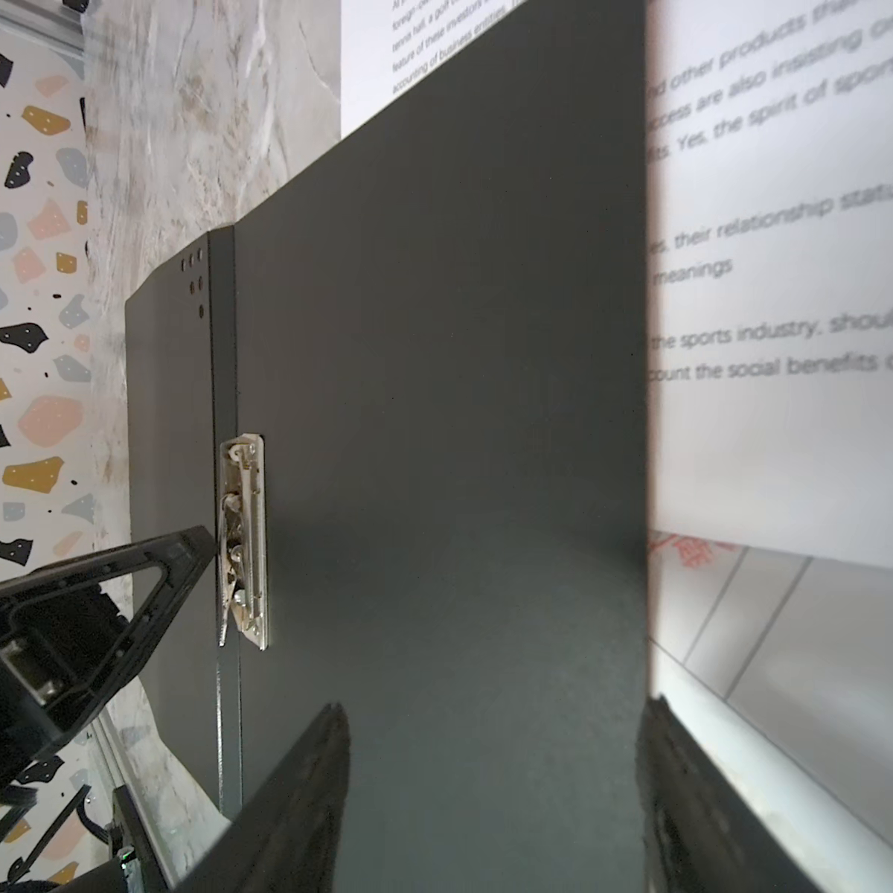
Horizontal alignment with the metal clip at x=243, y=485 requires moving which way, left or right? -> left
How far past the fingertips, in the pointing direction, is the metal clip at x=243, y=485? -> approximately 6.3 inches
